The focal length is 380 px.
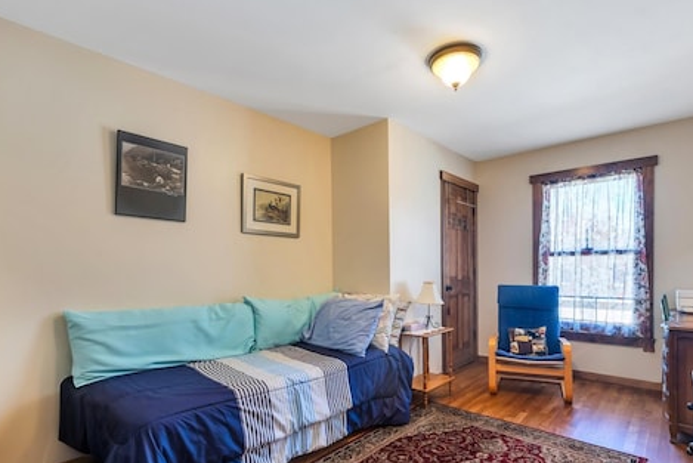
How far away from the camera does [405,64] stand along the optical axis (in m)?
2.53

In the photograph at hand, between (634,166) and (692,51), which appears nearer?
(692,51)

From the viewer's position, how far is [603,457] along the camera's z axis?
2072 mm

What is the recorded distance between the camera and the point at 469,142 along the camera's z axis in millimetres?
4039

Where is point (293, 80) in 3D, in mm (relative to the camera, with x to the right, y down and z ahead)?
(-364, -1045, 2774)

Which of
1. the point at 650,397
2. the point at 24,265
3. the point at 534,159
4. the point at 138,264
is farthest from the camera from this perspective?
the point at 534,159

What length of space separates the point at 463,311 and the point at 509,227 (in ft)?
3.69

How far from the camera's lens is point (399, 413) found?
104 inches

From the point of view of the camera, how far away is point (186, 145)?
2.84 metres

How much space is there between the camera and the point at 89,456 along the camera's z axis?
7.25ft

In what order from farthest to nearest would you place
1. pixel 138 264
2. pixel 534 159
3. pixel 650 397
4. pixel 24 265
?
pixel 534 159 > pixel 650 397 > pixel 138 264 > pixel 24 265

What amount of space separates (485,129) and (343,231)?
1.68m

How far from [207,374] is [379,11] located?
219 cm

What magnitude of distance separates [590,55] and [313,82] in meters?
1.79

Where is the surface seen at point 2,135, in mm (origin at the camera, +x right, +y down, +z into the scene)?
(-1813, -492, 2123)

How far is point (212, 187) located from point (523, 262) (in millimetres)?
3352

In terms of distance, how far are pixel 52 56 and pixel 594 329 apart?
4.82 metres

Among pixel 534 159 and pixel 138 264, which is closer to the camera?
pixel 138 264

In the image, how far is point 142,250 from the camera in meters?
2.56

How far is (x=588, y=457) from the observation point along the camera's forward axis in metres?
2.08

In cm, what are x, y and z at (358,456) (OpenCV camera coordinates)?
(8, 140, 221)

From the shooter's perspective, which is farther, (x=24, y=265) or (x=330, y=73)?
(x=330, y=73)

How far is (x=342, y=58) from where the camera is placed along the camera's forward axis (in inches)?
97.6
